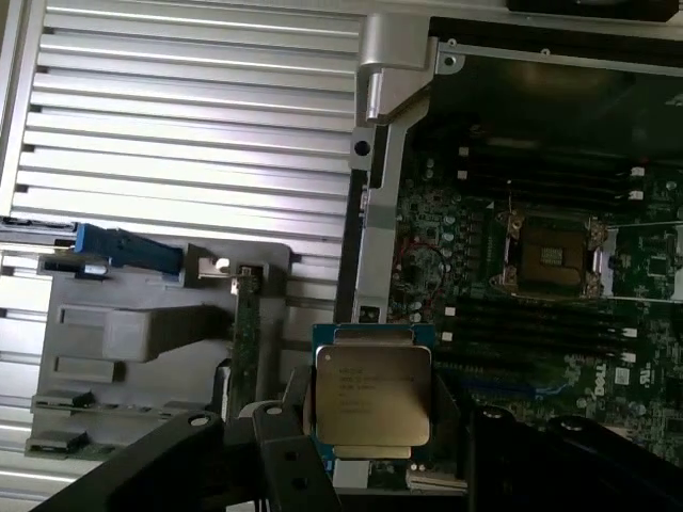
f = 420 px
[INFO] estimated depth of the cpu at (370, 398) (centimetres): 14.0
[INFO] depth to the socket at (550, 257) (centimetres): 36.1
[INFO] closest to lens, point (421, 354) or point (531, 129): point (421, 354)
[INFO] the socket at (550, 257) to point (488, 320) straight line (centimetres): 7.7
[INFO] point (35, 137) depth from viewpoint (centimetres): 40.2
[INFO] point (488, 320) z distance from camera (centimetres): 35.9
[INFO] distance between the cpu at (370, 398) and point (69, 286) (centimetres): 35.4
[INFO] point (639, 203) z-depth (centimetres): 36.7
